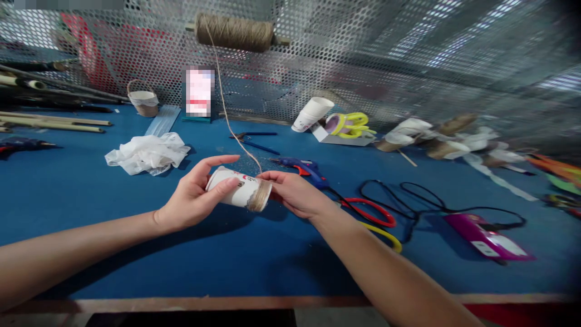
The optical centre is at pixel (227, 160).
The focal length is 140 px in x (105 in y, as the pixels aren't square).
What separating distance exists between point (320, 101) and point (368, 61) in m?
0.149

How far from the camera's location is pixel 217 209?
0.842ft

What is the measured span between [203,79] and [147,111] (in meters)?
0.210

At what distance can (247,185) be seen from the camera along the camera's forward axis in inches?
6.98

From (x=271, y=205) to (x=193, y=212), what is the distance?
0.163 m

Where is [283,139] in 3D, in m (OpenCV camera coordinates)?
(0.179, -0.091, 0.462)

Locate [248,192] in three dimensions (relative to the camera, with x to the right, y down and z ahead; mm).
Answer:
(24, 50, 174)

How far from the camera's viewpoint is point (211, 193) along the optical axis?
6.36 inches

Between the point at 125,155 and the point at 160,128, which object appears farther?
the point at 160,128

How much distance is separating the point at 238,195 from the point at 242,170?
0.165 meters

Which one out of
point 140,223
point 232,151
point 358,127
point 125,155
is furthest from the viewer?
point 358,127

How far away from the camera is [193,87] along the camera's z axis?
422 millimetres

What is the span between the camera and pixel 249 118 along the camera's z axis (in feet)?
1.749

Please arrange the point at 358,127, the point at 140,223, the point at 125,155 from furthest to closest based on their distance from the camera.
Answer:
the point at 358,127
the point at 125,155
the point at 140,223

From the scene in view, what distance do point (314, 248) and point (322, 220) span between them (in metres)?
0.099

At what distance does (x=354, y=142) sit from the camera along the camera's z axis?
1.534 ft

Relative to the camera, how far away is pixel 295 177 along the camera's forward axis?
219 millimetres

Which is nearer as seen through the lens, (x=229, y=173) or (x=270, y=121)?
(x=229, y=173)

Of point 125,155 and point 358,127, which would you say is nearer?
point 125,155

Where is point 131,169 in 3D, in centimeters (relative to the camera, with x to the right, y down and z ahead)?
(-19.1, 2.1, 28.7)

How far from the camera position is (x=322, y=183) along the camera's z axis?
1.022 ft

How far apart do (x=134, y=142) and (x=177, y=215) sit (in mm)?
231

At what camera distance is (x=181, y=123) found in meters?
0.440
